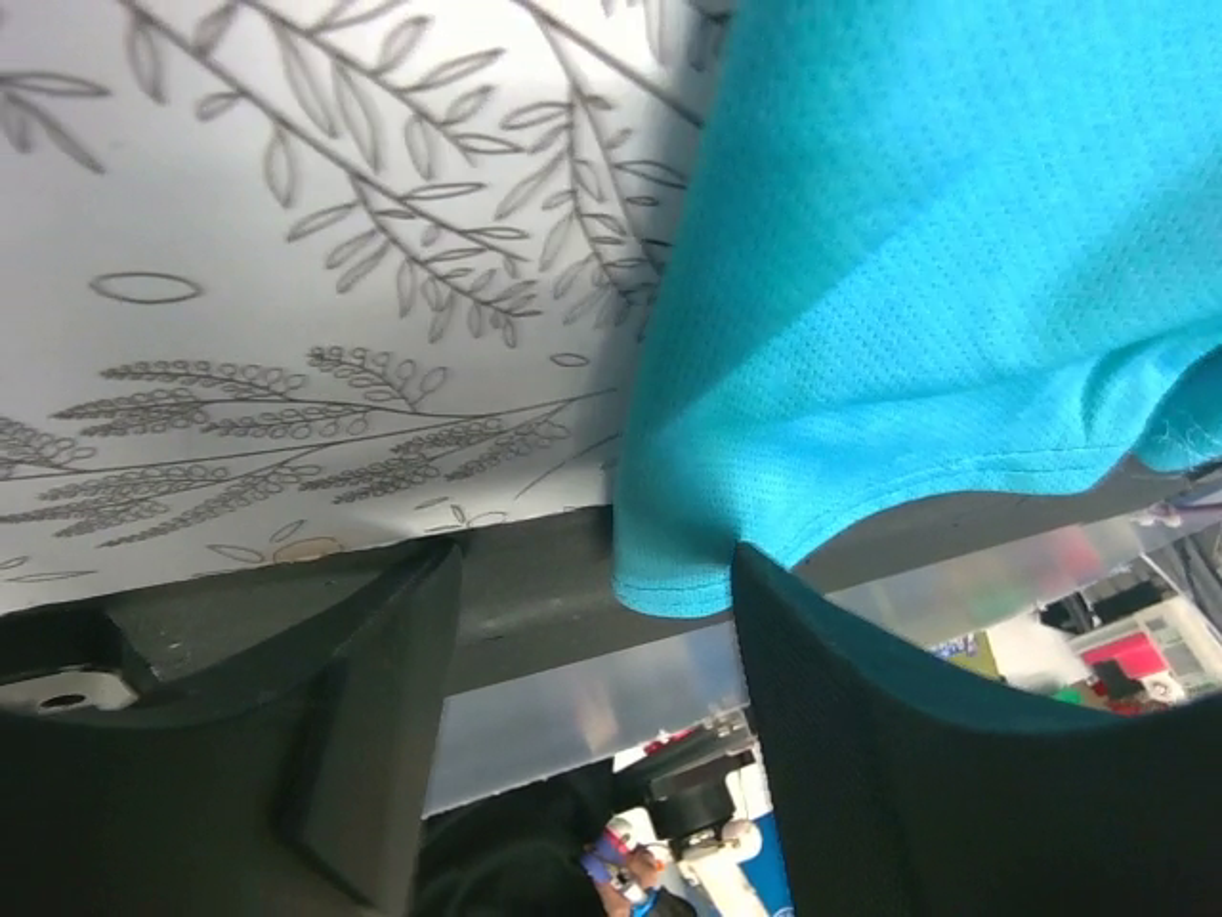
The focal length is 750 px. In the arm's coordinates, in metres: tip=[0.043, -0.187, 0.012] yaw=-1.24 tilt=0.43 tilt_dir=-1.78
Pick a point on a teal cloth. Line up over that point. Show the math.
Teal cloth: at (944, 277)
Where the gripper would land: (580, 534)
Error right in the image ~ 0.046 m
Error up in the image ~ 0.069 m
Image right, in the arm's axes = (cos(yaw), sin(yaw)) = (cos(-1.24), sin(-1.24)) = (0.325, -0.946)
Image up, in the arm's axes = (-sin(yaw), cos(yaw)) = (0.946, 0.325)
Move = error right * image right + error up * image up = 0.046 * (0.325, -0.946) + 0.069 * (0.946, 0.325) = (0.080, -0.021) m
Target = tip + move = (0.043, -0.187) + (0.080, -0.021) = (0.123, -0.208) m
Length of the move = sqrt(0.080**2 + (-0.021)**2) = 0.083 m
Lined up before the move (within 0.02 m)? 0.083 >= 0.02, so no
